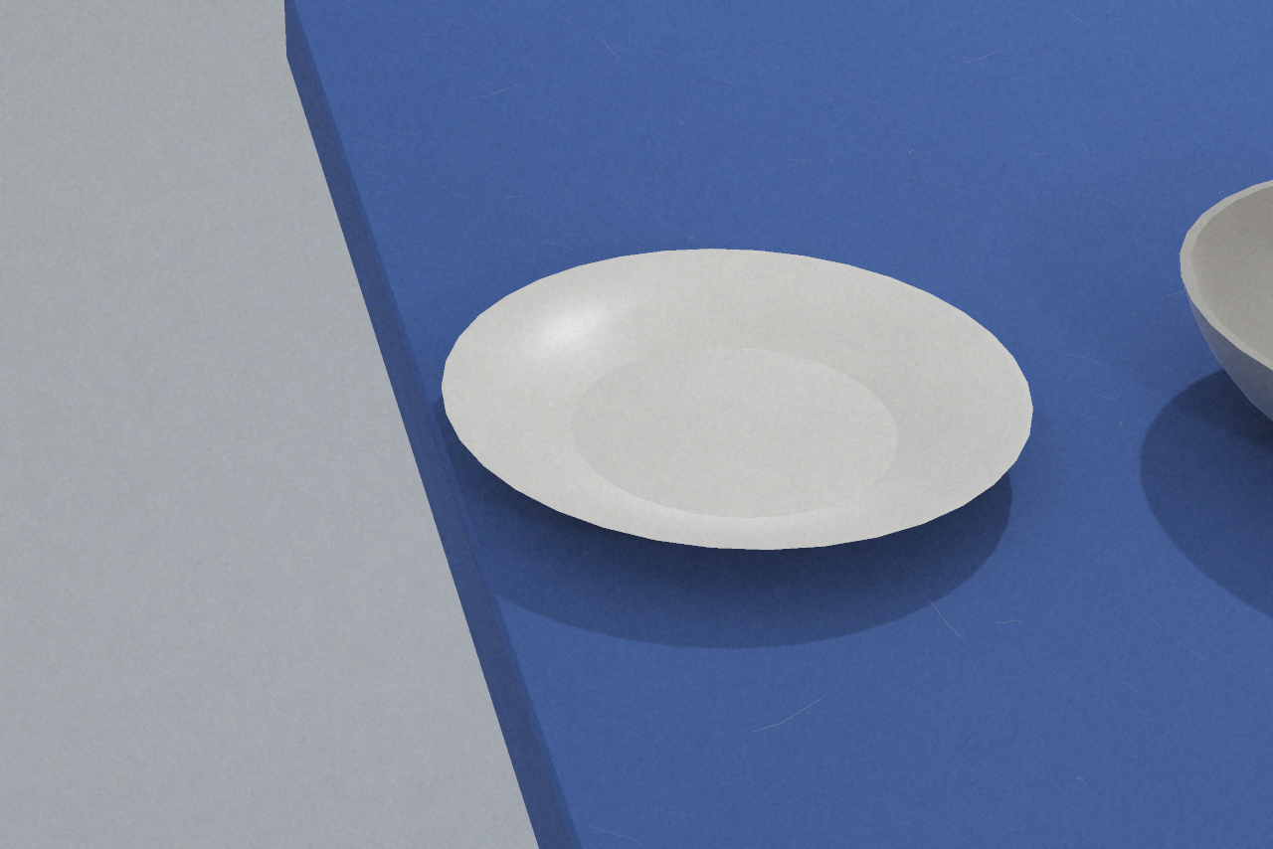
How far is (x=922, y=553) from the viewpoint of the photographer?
2.116 feet

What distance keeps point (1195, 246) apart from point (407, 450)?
1209mm

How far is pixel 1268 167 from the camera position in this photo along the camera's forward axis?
84.3 cm

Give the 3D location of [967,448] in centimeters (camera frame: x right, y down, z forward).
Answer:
(8.5, 0.6, 66.3)

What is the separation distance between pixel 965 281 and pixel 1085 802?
0.788 ft

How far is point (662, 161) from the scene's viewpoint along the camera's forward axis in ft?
2.735

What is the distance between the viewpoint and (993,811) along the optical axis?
1.838ft

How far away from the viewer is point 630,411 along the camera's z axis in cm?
69.2

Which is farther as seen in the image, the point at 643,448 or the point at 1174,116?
the point at 1174,116

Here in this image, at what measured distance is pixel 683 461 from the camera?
2.201 feet

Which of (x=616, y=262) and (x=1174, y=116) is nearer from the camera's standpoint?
(x=616, y=262)

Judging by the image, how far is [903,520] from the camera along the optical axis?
62.6cm

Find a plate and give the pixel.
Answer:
(737, 399)

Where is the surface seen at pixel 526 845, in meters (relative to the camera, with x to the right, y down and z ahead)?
(-0.064, 0.244, 1.502)

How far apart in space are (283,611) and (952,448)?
107.9 cm

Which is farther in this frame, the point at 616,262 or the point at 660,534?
the point at 616,262

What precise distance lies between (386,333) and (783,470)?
0.150m

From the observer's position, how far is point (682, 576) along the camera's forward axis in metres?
0.634
